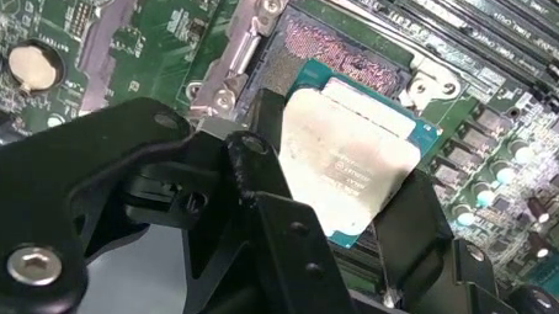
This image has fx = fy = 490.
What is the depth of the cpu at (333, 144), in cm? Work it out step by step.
Actual span ≈ 4.4 cm
Endpoints: (286, 106), (394, 192)
Span in pixels = √((394 − 286)² + (192 − 106)²) = 138 px
Depth = focal length × actual span ÷ span in pixels = 490 × 4.4 ÷ 138 = 15.6 cm
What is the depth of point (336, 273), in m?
0.083
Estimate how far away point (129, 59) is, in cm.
21.0
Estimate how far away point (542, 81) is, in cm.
20.2
